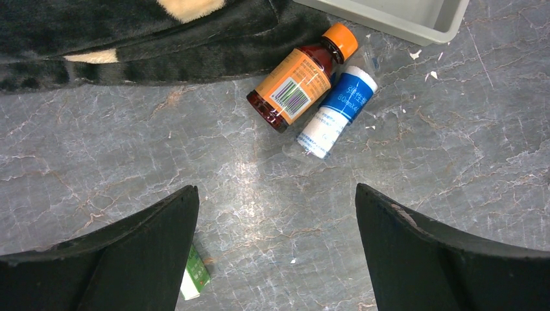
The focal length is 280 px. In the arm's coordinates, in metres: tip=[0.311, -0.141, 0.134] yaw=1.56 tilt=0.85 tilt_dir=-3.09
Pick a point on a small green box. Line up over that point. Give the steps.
Small green box: at (195, 281)
Spot straight below the gripper: (286, 171)
Gap right in the image ~ -0.082 m
Gap up in the image ~ -0.099 m
Image right, in the arm's axes = (cos(yaw), sin(yaw)) = (cos(1.56), sin(1.56)) = (0.011, 1.000)
Image up, in the arm's axes = (-sin(yaw), cos(yaw)) = (-1.000, 0.011)
Move = gap right * image right + gap up * image up = -0.082 * (0.011, 1.000) + (-0.099) * (-1.000, 0.011) = (0.098, -0.083) m
Goal = tip + move = (0.311, -0.141) + (0.098, -0.083) = (0.409, -0.224) m
Distance to move = sqrt(0.098**2 + (-0.083)**2) = 0.128 m
Lined up to begin with (within 0.02 m)? 0.128 >= 0.02, so no
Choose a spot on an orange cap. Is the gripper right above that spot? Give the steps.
Orange cap: at (338, 34)
Spot straight below the gripper: (286, 171)
Gap right in the image ~ 0.045 m
Gap up in the image ~ 0.113 m
Image right, in the arm's axes = (cos(yaw), sin(yaw)) = (cos(1.56), sin(1.56)) = (0.011, 1.000)
Image up, in the arm's axes = (-sin(yaw), cos(yaw)) = (-1.000, 0.011)
Move = gap right * image right + gap up * image up = 0.045 * (0.011, 1.000) + 0.113 * (-1.000, 0.011) = (-0.113, 0.046) m
Goal = tip + move = (0.311, -0.141) + (-0.113, 0.046) = (0.198, -0.095) m
Distance to move = sqrt((-0.113)**2 + 0.046**2) = 0.122 m
Lined up (within 0.02 m)? 0.122 >= 0.02, so no
